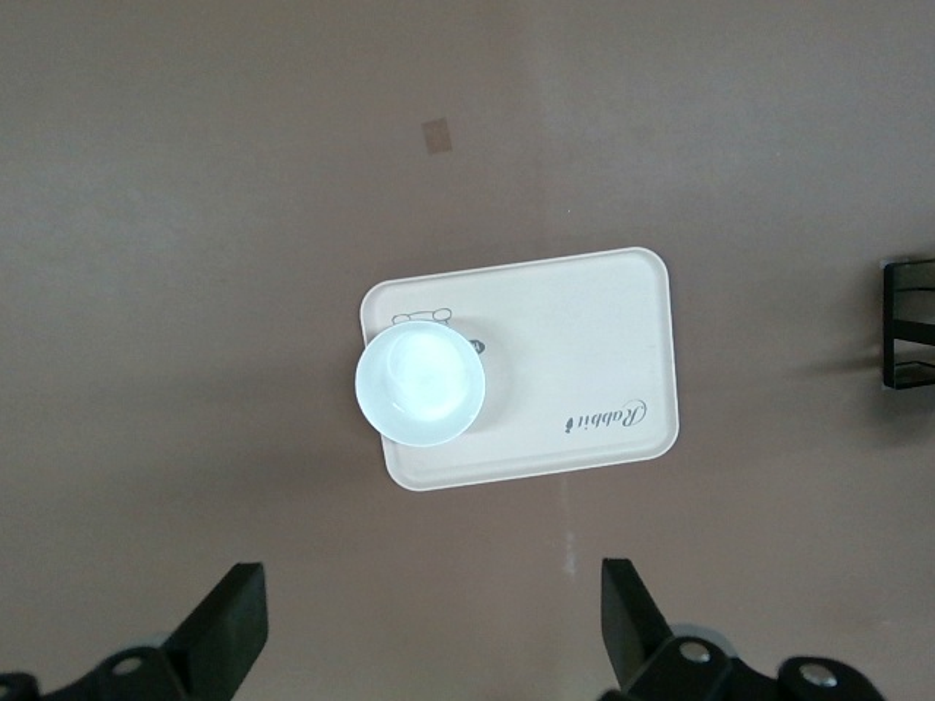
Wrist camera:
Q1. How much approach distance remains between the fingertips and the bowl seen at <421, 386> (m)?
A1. 0.40m or so.

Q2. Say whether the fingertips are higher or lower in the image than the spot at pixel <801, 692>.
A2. The fingertips are higher in the image.

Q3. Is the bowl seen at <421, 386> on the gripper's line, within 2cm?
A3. no

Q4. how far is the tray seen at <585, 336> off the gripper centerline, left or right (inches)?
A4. From here, 5in to the right.

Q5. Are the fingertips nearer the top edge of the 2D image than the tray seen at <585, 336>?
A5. No.

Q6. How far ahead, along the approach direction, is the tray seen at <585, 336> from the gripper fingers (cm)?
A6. Looks like 42cm.

